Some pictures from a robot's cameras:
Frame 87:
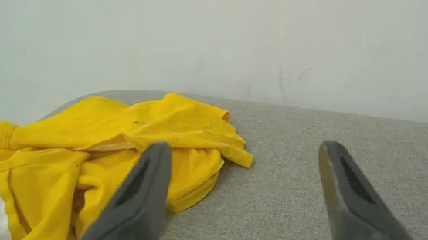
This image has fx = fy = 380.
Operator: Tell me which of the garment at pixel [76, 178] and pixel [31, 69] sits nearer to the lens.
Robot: the garment at pixel [76, 178]
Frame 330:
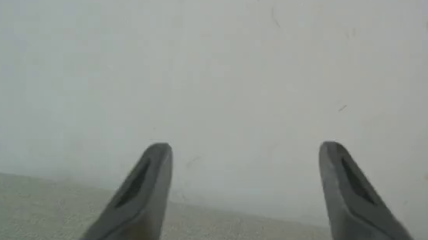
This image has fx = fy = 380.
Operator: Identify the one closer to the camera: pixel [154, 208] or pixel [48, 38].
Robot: pixel [154, 208]
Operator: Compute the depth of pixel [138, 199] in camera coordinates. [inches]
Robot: about 3.4 in
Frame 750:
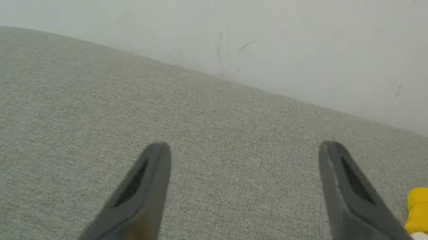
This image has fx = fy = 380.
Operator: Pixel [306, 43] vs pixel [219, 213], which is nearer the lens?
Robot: pixel [219, 213]
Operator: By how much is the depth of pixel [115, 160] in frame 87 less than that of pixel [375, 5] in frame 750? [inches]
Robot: 5.9 in
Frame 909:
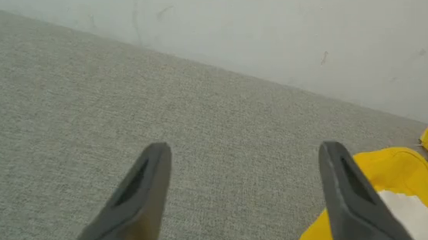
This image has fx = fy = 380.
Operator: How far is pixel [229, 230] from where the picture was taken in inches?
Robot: about 8.3 in
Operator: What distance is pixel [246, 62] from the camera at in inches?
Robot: about 21.4 in
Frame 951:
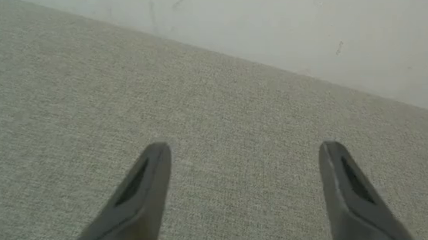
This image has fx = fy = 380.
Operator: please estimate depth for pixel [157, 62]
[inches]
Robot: about 13.7 in
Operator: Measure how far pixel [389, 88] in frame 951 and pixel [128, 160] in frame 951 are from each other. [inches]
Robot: about 17.5 in
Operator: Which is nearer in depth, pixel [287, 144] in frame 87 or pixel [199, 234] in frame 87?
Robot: pixel [199, 234] in frame 87
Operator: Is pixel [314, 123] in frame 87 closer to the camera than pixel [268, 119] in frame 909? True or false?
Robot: false
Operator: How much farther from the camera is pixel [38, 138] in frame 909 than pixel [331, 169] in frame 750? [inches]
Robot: 5.9 in
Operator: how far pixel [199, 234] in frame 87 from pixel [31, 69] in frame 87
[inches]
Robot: about 25.3 in
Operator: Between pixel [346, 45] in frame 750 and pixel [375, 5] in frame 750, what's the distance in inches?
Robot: about 2.6 in
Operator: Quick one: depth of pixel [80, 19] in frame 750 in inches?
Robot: about 23.8 in
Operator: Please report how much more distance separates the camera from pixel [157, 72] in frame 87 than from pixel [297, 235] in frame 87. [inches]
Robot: about 16.6 in
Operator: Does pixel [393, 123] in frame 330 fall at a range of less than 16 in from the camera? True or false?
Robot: false
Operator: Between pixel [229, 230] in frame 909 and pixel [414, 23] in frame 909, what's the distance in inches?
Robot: about 16.2 in
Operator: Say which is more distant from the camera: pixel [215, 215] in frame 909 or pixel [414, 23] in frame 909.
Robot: pixel [414, 23] in frame 909
